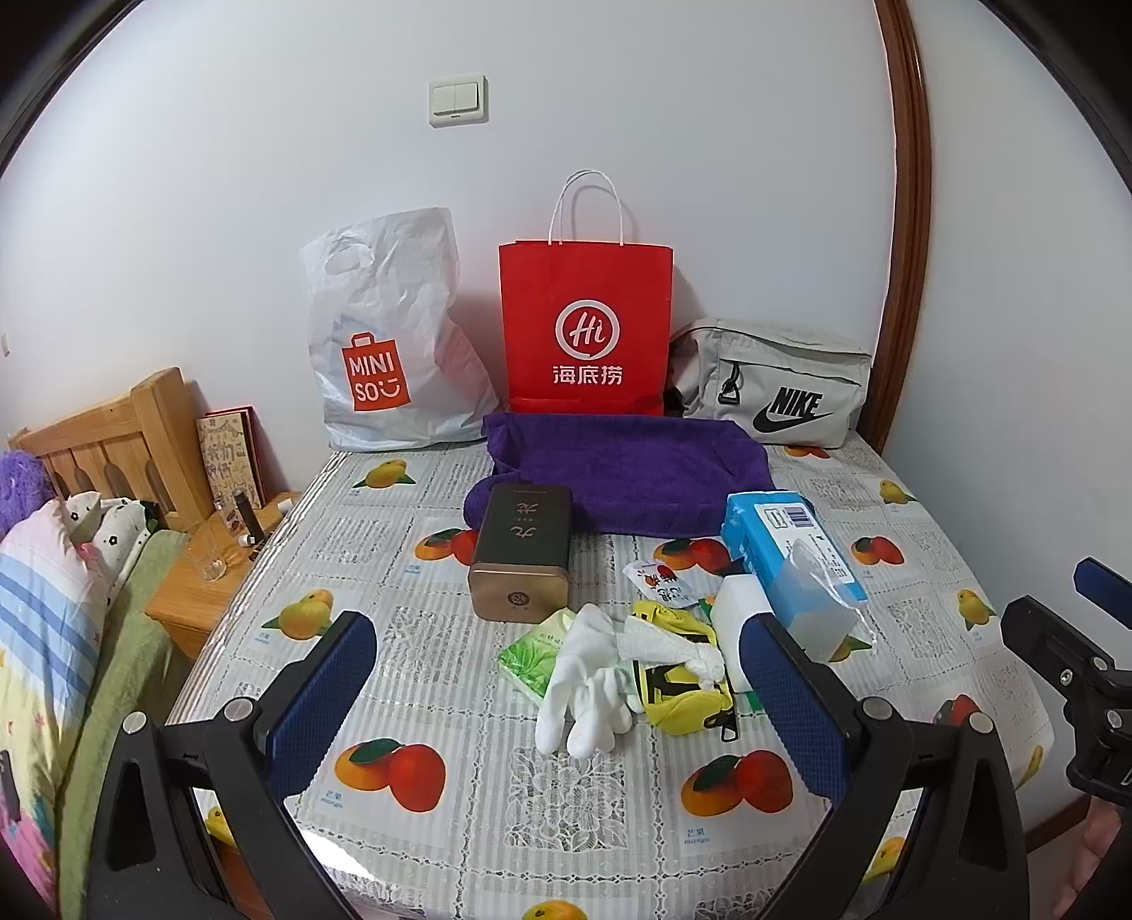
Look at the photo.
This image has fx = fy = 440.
Check whether the dark tin box at [520, 558] measures more than 17 centimeters from side to side.
=> no
The white glove at [586, 679] and the purple towel at [623, 466]: which is further from the camera? Reply in plain English.
=> For the white glove at [586, 679] versus the purple towel at [623, 466], the deeper object is the purple towel.
Find the depth of the grey Nike bag at [770, 390]. Reply in plain English.
=> From where the picture was taken, the grey Nike bag at [770, 390] is about 57.5 centimeters away.
Give me the depth of the green tissue pack at [535, 654]. Reply in plain English.
=> The camera sees the green tissue pack at [535, 654] at a depth of 30.6 centimeters.
Who's closer to the camera, the blue tissue pack at [792, 558] or the wooden bedside stand at [206, 587]? Reply in plain English.
=> Of the blue tissue pack at [792, 558] and the wooden bedside stand at [206, 587], the camera is closer to the blue tissue pack.
Which one's nearer, the white Miniso bag at [389, 340] or the yellow pouch at [678, 679]? Reply in plain English.
=> Comparing how far the white Miniso bag at [389, 340] and the yellow pouch at [678, 679] are from the camera, the nearer is the yellow pouch.
